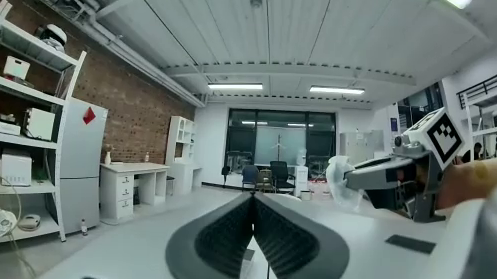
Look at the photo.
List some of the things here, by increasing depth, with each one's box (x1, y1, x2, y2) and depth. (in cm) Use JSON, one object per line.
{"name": "white desk", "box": [100, 163, 169, 220], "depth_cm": 166.2}
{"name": "black office chair", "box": [270, 161, 295, 193], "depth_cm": 367.1}
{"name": "black office chair", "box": [242, 165, 259, 191], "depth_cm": 380.0}

